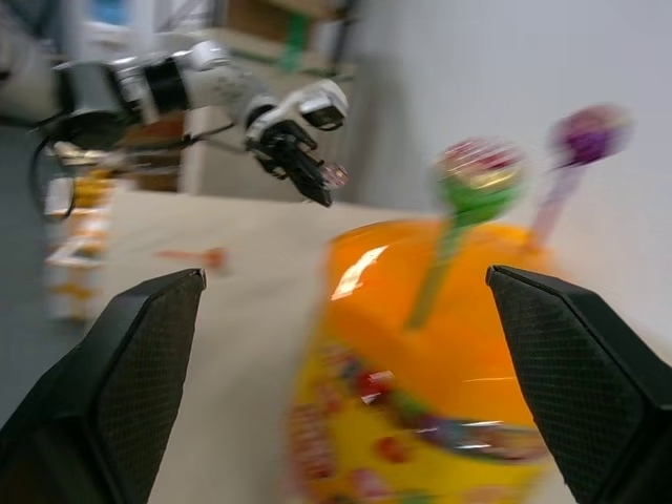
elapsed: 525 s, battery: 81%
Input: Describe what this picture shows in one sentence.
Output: Between two dark gripper fingers, wrapped lollipops stand in an orange container with a colourful label on a pale table, while another robot arm reaches in from the upper left.
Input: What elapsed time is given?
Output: 525 s
Input: Distance, the spot at (122, 416) to the green lollipop @ (468, 188)?
Output: They're about 113 mm apart.
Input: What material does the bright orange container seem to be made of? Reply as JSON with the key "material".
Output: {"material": "plastic"}
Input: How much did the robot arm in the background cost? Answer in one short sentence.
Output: The photo can't show what it cost.
Input: Find the depth of the green lollipop @ (468, 188).
Output: 133 mm.
Input: Can you tell how much farther the camera is from the spot at (416, 468) than from the spot at (165, 306)?
Output: Around 94 mm, I think.
Input: Tell me if the spot at (122, 416) is farther away than the spot at (230, 24).
Output: no
